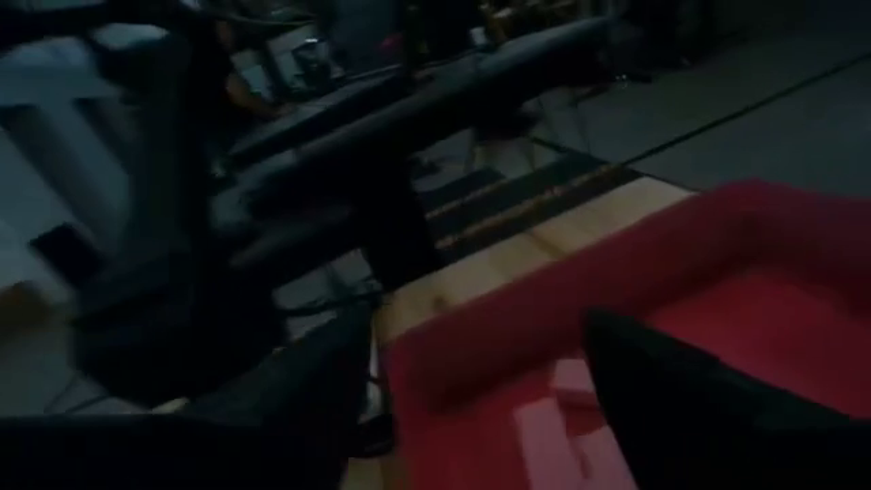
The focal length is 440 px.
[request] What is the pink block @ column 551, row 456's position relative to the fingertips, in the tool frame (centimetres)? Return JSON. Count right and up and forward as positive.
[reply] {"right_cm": 4.5, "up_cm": -11.8, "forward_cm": 7.1}
